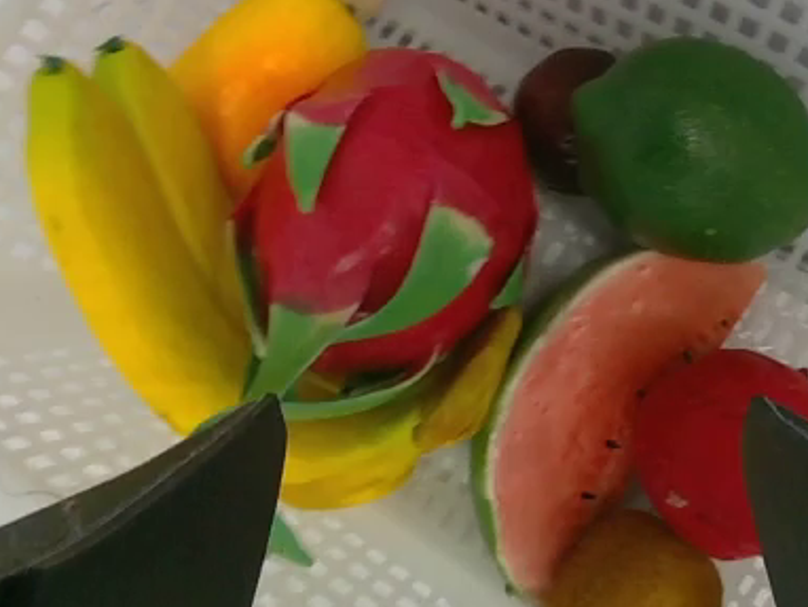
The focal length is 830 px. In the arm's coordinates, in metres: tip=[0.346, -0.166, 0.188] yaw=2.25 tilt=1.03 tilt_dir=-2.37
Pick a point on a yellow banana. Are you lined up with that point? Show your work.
Yellow banana: pixel (144, 92)
Where the gripper would land, going straight down: (572, 431)
Error right in the image ≈ -0.125 m
Error up in the image ≈ 0.103 m
Image right, in the arm's axes = (cos(yaw), sin(yaw)) = (cos(2.25), sin(2.25)) = (-0.628, 0.778)
Image up, in the arm's axes = (-sin(yaw), cos(yaw)) = (-0.778, -0.628)
Move = error right · image right + error up · image up = -0.125 · (-0.628, 0.778) + 0.103 · (-0.778, -0.628) = (-0.002, -0.162) m
New position = tip + move = (0.346, -0.166) + (-0.002, -0.162) = (0.344, -0.328) m
Length of the move = √((-0.002)² + (-0.162)²) = 0.162 m
Lined up (within 0.02 m)? 0.162 ≥ 0.02, so no
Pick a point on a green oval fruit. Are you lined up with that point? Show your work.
Green oval fruit: pixel (694, 140)
Where the gripper would land, going straight down: (572, 431)
Error right in the image ≈ 0.041 m
Error up in the image ≈ 0.081 m
Image right, in the arm's axes = (cos(yaw), sin(yaw)) = (cos(2.25), sin(2.25)) = (-0.628, 0.778)
Image up, in the arm's axes = (-sin(yaw), cos(yaw)) = (-0.778, -0.628)
Move = error right · image right + error up · image up = 0.041 · (-0.628, 0.778) + 0.081 · (-0.778, -0.628) = (-0.089, -0.019) m
New position = tip + move = (0.346, -0.166) + (-0.089, -0.019) = (0.257, -0.185) m
Length of the move = √((-0.089)² + (-0.019)²) = 0.091 m
Lined up (within 0.02 m)? 0.091 ≥ 0.02, so no
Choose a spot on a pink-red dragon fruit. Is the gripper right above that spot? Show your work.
Pink-red dragon fruit: pixel (388, 214)
Where the gripper would land, going straight down: (572, 431)
Error right in the image ≈ -0.045 m
Error up in the image ≈ 0.060 m
Image right, in the arm's axes = (cos(yaw), sin(yaw)) = (cos(2.25), sin(2.25)) = (-0.628, 0.778)
Image up, in the arm's axes = (-sin(yaw), cos(yaw)) = (-0.778, -0.628)
Move = error right · image right + error up · image up = -0.045 · (-0.628, 0.778) + 0.060 · (-0.778, -0.628) = (-0.018, -0.073) m
New position = tip + move = (0.346, -0.166) + (-0.018, -0.073) = (0.328, -0.239) m
Length of the move = √((-0.018)² + (-0.073)²) = 0.075 m
Lined up (within 0.02 m)? 0.075 ≥ 0.02, so no
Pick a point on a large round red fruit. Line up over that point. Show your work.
Large round red fruit: pixel (694, 411)
Where the gripper would land, going straight down: (572, 431)
Error right in the image ≈ 0.040 m
Error up in the image ≈ 0.005 m
Image right, in the arm's axes = (cos(yaw), sin(yaw)) = (cos(2.25), sin(2.25)) = (-0.628, 0.778)
Image up, in the arm's axes = (-sin(yaw), cos(yaw)) = (-0.778, -0.628)
Move = error right · image right + error up · image up = 0.040 · (-0.628, 0.778) + 0.005 · (-0.778, -0.628) = (-0.029, 0.028) m
New position = tip + move = (0.346, -0.166) + (-0.029, 0.028) = (0.317, -0.138) m
Length of the move = √((-0.029)² + 0.028²) = 0.040 m
Lined up before moving (within 0.02 m)? 0.040 ≥ 0.02, so no
